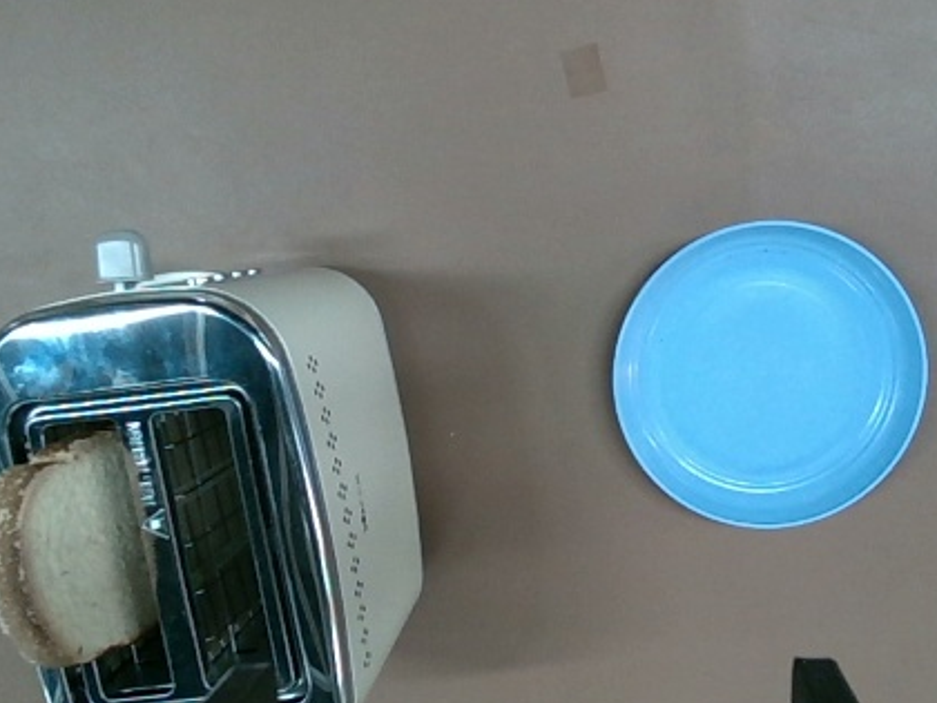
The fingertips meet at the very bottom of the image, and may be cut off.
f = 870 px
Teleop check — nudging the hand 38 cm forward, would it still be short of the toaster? No
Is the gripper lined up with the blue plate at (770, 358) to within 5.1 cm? No
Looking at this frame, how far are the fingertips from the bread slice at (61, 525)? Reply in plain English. Looks like 31 cm.
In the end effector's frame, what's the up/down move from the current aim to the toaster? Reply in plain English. Looks like 3 cm up.
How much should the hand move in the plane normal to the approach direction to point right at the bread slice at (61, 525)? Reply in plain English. It's 23 cm left and 3 cm down.
